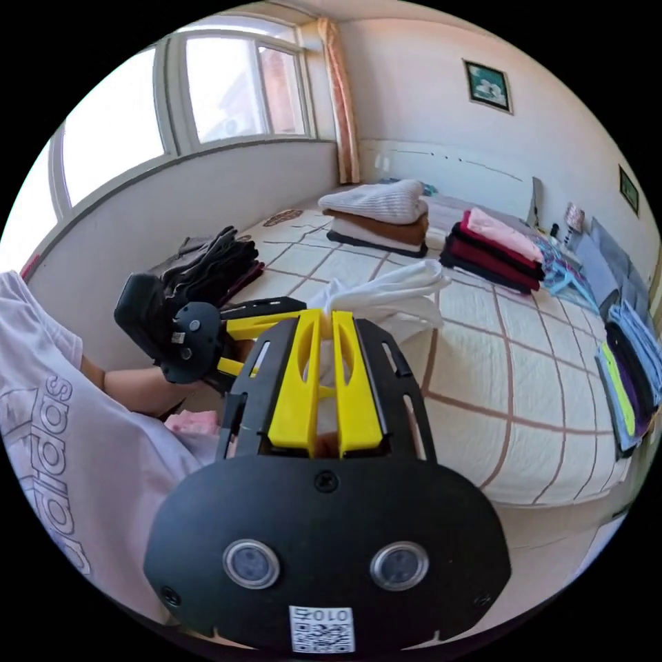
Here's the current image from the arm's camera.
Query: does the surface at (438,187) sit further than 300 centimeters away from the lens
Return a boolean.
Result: False
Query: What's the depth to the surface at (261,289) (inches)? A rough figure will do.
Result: It's 23 inches away.
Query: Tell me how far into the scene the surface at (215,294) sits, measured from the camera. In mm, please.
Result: Maybe 497 millimeters.
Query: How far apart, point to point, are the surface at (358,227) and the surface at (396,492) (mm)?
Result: Straight line: 762 millimeters.
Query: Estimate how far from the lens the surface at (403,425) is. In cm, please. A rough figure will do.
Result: 6 centimeters.
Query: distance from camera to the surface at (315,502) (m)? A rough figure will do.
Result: Roughly 0.04 meters from the viewpoint.
